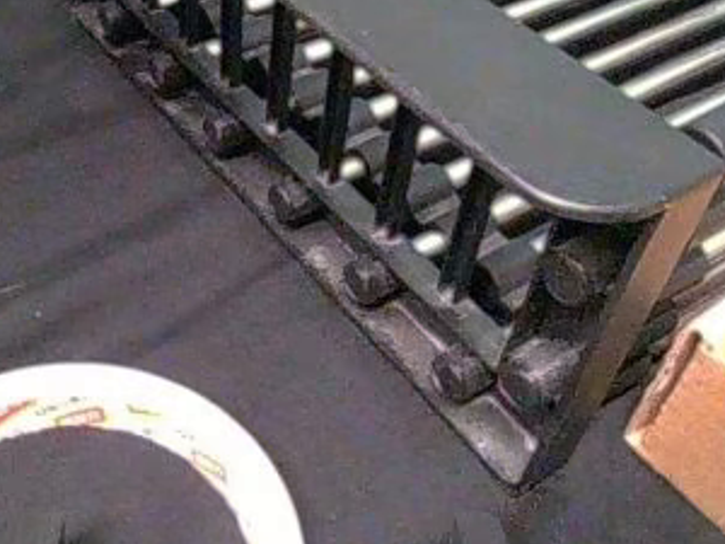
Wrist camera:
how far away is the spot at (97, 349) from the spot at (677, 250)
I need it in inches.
It comes to 5.1 inches.
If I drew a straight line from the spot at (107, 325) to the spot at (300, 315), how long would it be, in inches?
approx 1.9 inches
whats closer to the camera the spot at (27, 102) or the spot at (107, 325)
The spot at (107, 325) is nearer the lens.
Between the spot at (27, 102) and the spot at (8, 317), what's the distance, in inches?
It's about 3.4 inches.
